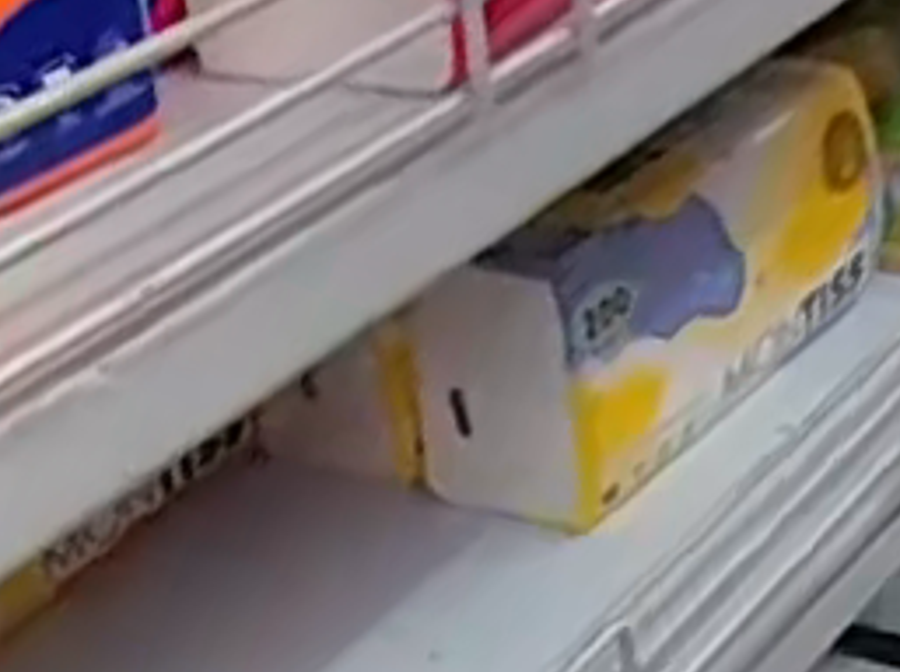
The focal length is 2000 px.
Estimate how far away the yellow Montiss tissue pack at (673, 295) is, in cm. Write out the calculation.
Opposite edges: (422, 475), (881, 165)
True size ≈ 19.4 cm
Size in pixels = √((881 − 422)² + (475 − 165)²) = 554 px
Depth = focal length × true size ÷ size in pixels = 2000 × 19.4 ÷ 554 = 70.0 cm
